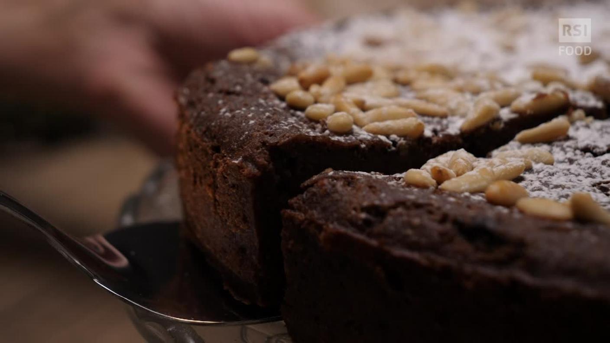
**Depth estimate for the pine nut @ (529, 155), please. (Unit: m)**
Approximately 0.209 metres

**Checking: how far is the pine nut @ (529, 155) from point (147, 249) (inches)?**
Approximately 4.1 inches

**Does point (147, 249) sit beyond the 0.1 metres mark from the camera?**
Yes

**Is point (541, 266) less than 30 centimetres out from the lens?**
Yes

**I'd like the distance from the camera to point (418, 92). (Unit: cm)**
Approximately 24.3 centimetres

